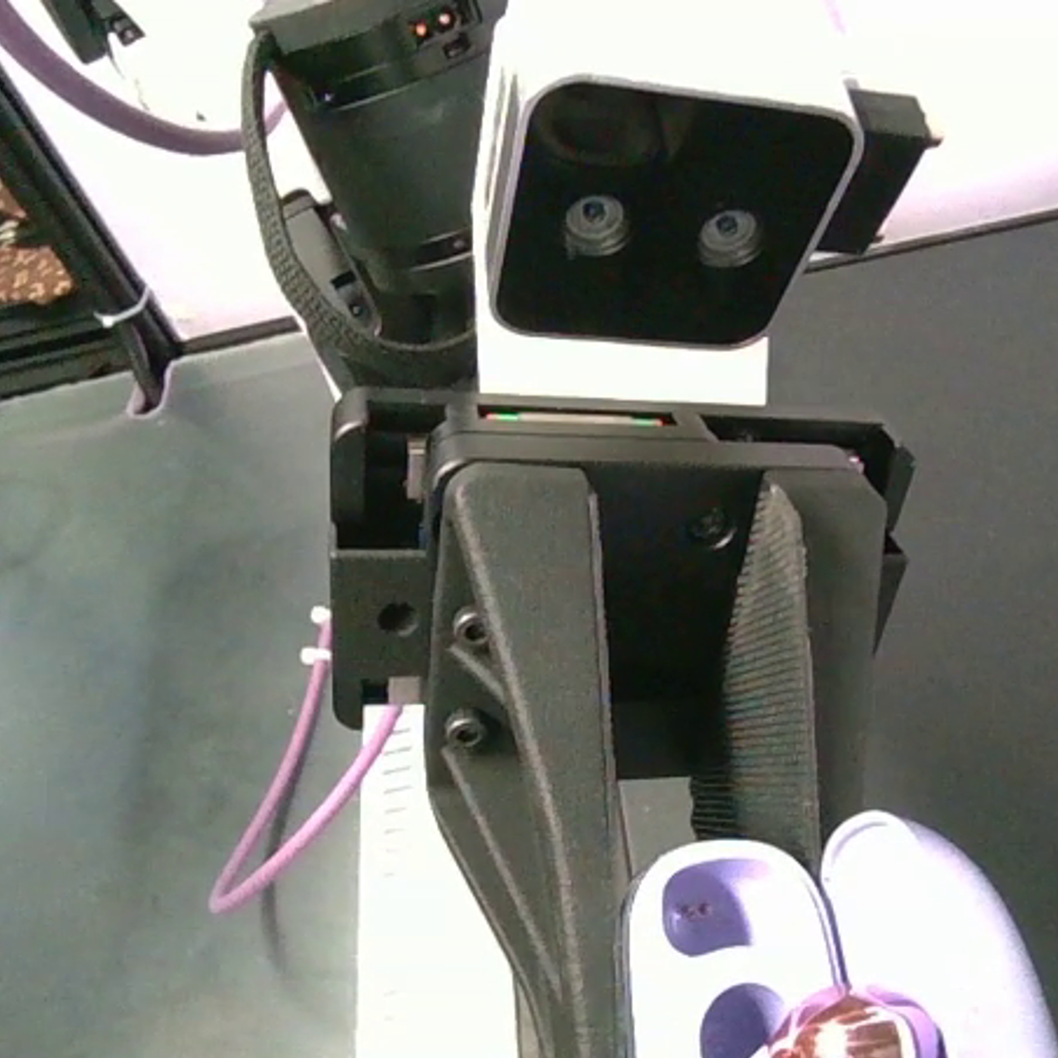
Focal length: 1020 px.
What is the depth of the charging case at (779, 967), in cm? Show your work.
Real span ≈ 4.9 cm
Edges: (623, 967), (1033, 967)
Apparent span = 1033 − 623 = 410 px
Distance = focal length × real span ÷ apparent span = 1020 × 4.9 ÷ 410 = 12.2 cm
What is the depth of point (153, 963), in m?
0.47
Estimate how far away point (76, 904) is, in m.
0.50
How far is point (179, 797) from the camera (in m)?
0.52
